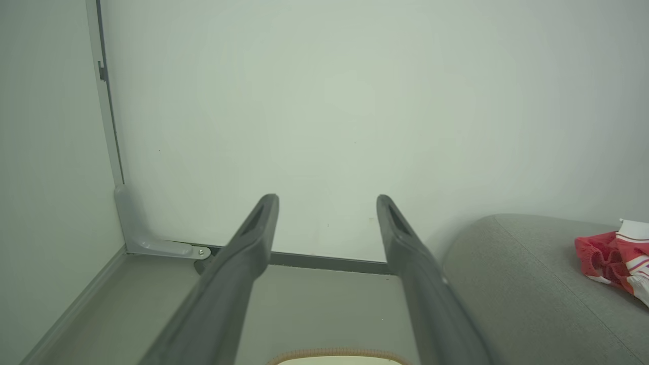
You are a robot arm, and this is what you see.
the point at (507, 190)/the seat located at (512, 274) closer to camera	the seat located at (512, 274)
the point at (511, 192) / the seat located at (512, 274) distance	28.8 cm
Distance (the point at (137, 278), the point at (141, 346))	20.9 cm
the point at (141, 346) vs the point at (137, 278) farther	the point at (137, 278)
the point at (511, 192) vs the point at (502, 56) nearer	the point at (502, 56)
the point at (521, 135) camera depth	62.6 cm
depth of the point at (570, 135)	63.1 cm
